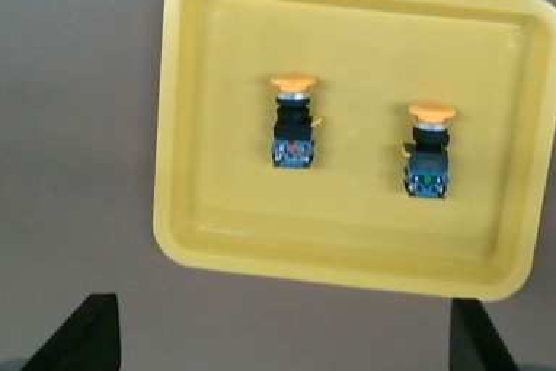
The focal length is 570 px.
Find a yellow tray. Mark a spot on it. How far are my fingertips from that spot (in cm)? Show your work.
Where the fingertips would meet: pixel (291, 312), depth ≈ 16.4 cm
Yellow tray: pixel (387, 45), depth ≈ 48.9 cm
Forward = object depth − fingertip depth = 48.9 − 16.4 = 32.5 cm
Right of the fingertips ≈ 6.2 cm
Down from the fingertips ≈ -11.3 cm
Straight-line distance = √(forward² + right² + down²) = √(32.5² + 6.2² + (-11.3)²) = 35.0 cm
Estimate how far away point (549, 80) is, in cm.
45.9
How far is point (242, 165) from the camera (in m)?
0.514
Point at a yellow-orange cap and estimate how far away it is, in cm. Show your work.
Location: (433, 112)
Opposite edges: (411, 112), (454, 112)
Size in pixels = 454 − 411 = 43 px
Actual size ≈ 3.6 cm
Distance from the camera = focal length × actual size ÷ size in pixels = 570 × 3.6 ÷ 43 = 47.7 cm
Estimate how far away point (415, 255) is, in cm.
51.7
